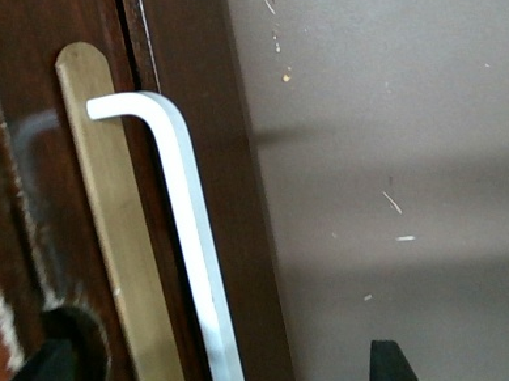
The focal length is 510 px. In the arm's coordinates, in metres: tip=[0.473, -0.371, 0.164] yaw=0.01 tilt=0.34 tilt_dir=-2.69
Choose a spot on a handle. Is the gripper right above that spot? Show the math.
Handle: pixel (204, 275)
Where the gripper would land: (318, 199)
Error right in the picture ≈ -0.012 m
Error up in the picture ≈ 0.019 m (measured parallel to the ground, though from here the point appears below the landing spot)
Picture right, in the arm's axes = (cos(yaw), sin(yaw)) = (cos(0.01), sin(0.01)) = (1.000, 0.010)
Picture up, in the arm's axes = (-sin(yaw), cos(yaw)) = (-0.010, 1.000)
Move = error right · picture right + error up · picture up = -0.012 · (1.000, 0.010) + 0.019 · (-0.010, 1.000) = (-0.012, 0.019) m
Target = tip + move = (0.473, -0.371) + (-0.012, 0.019) = (0.461, -0.352) m
Distance to move = √((-0.012)² + 0.019²) = 0.022 m
Lined up (within 0.02 m)? 0.022 ≥ 0.02, so no
